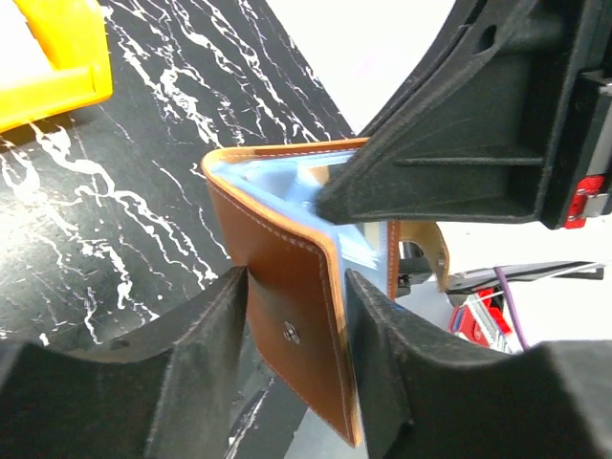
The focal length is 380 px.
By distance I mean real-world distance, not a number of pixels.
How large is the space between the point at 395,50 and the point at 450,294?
43.7 cm

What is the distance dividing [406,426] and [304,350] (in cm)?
7.5

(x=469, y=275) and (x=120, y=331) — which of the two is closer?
(x=120, y=331)

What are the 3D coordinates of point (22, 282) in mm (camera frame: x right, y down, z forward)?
(-189, 34, 253)

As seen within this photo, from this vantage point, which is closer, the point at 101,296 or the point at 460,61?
the point at 460,61

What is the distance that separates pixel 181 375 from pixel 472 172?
12.2 cm

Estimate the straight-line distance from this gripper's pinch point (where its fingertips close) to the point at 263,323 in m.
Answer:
0.031

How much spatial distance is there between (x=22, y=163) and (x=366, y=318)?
28.9 centimetres

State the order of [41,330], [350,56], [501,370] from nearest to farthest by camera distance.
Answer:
1. [501,370]
2. [41,330]
3. [350,56]

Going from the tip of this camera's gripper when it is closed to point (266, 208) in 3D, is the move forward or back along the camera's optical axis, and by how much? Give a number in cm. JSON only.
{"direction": "back", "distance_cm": 3.0}

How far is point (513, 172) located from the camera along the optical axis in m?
0.138

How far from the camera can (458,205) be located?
14.4cm

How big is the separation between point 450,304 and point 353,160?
0.627 meters

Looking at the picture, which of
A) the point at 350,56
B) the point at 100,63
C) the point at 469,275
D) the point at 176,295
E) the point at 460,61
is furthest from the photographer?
the point at 469,275

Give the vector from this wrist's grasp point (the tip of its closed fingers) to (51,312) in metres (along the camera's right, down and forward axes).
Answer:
(-0.172, 0.038, 0.110)

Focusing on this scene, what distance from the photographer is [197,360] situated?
3.13 inches

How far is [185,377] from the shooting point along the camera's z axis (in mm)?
72

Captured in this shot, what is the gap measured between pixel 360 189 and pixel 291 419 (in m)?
0.310

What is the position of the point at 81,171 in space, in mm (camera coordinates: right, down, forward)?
(-176, -49, 300)

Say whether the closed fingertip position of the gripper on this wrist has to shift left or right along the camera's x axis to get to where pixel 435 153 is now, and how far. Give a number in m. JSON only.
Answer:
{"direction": "right", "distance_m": 0.051}

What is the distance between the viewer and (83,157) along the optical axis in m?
0.304

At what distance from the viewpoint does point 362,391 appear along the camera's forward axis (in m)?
0.112

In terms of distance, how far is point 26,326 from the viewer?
0.811ft

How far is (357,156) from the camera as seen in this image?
5.44 inches

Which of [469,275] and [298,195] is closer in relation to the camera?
[298,195]

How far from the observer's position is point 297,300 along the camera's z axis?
12.7 cm

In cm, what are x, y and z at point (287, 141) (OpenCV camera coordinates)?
(-1.5, -12.0, 49.1)
